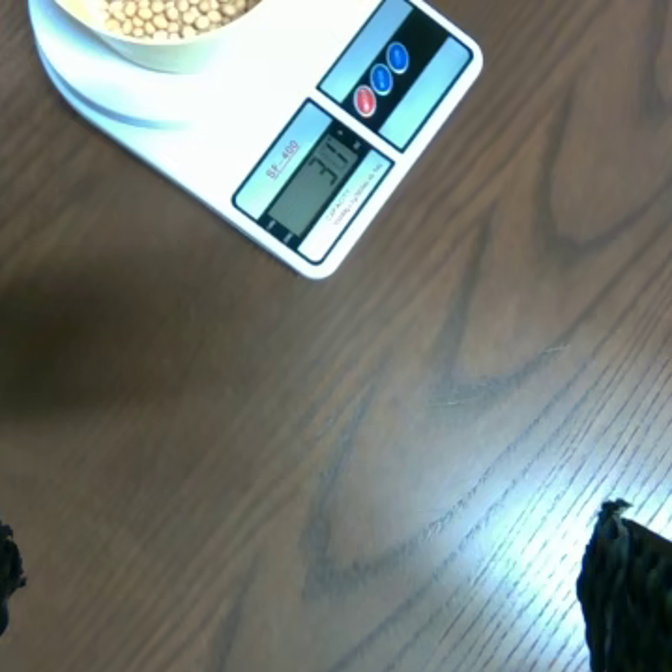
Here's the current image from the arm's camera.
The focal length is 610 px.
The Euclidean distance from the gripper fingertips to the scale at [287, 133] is 25 centimeters.
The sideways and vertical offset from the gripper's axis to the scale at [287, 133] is 1 centimeter to the left and 3 centimeters up.
